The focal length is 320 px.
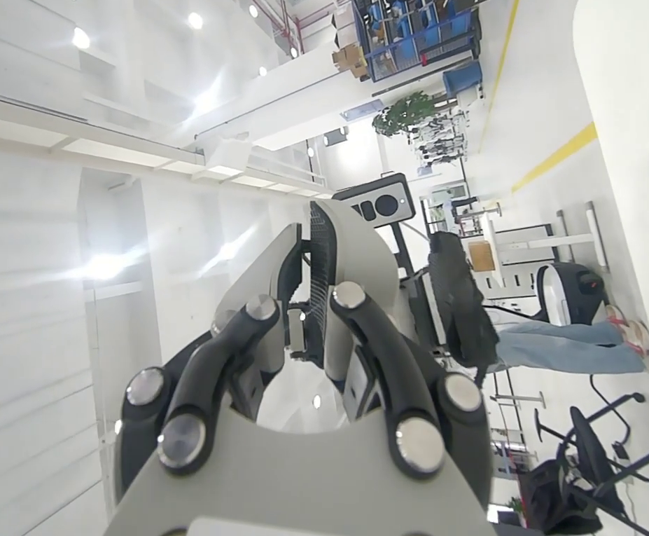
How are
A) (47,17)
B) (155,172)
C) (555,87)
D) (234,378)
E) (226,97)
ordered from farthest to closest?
(226,97), (155,172), (47,17), (555,87), (234,378)

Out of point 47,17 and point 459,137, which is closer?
point 47,17

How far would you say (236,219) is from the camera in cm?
612.2

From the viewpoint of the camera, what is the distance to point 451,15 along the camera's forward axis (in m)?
3.798

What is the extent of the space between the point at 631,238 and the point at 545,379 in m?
4.402

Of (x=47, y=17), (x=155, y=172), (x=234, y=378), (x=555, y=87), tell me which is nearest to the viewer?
(x=234, y=378)

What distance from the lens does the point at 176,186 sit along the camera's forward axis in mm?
5297

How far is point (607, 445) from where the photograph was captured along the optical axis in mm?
2933

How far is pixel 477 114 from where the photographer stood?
5.109 m

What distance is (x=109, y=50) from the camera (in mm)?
3841

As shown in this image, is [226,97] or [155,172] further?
[226,97]

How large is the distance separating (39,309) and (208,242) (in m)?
2.627

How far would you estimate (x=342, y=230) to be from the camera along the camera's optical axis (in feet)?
0.346

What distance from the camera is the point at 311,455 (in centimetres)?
6.4

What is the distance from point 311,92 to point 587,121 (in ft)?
14.888

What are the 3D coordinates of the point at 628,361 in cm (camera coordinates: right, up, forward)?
(177.8, -51.9, 207.7)

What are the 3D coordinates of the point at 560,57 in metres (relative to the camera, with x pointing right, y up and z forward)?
(1.669, 1.508, 2.121)

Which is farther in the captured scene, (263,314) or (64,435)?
(64,435)

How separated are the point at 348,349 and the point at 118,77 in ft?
18.521

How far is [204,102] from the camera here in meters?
5.459

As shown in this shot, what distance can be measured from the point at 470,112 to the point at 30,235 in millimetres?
6879

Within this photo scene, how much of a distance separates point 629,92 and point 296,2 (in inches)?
299.22

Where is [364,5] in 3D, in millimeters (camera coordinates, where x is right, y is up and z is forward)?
(590, 3884, 4085)
